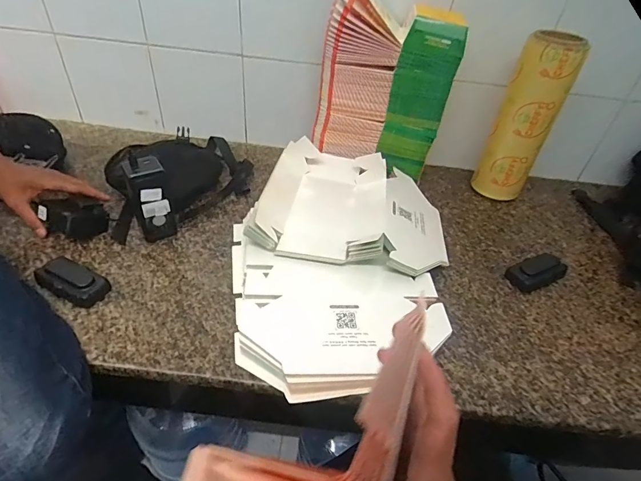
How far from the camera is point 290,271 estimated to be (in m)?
0.586

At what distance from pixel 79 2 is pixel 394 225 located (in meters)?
0.790

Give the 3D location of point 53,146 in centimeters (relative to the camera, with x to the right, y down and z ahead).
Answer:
(-54.0, -19.0, 78.2)

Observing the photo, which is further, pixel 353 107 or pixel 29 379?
pixel 353 107

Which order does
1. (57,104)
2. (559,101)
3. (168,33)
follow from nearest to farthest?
1. (559,101)
2. (168,33)
3. (57,104)

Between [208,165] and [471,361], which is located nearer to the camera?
[471,361]

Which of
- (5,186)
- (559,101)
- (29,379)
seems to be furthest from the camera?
(559,101)

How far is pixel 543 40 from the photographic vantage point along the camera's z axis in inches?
26.51

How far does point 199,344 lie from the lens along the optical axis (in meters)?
0.515

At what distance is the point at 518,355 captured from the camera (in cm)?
54.5

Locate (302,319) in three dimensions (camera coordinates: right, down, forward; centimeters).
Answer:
(-2.5, 10.9, 53.3)

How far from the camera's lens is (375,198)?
725mm

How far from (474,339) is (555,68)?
49.2 centimetres

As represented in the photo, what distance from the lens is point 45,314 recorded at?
492 millimetres

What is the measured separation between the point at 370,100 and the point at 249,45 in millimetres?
284

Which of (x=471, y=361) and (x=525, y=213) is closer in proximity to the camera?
(x=471, y=361)

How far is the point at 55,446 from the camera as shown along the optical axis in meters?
0.404

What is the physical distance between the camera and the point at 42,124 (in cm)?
77.1

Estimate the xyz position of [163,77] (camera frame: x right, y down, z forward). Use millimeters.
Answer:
(-353, -367, 870)

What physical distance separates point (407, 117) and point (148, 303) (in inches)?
22.17

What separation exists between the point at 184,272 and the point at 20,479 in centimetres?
30.5

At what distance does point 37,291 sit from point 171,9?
1.961 ft

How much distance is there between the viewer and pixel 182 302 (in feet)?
1.857
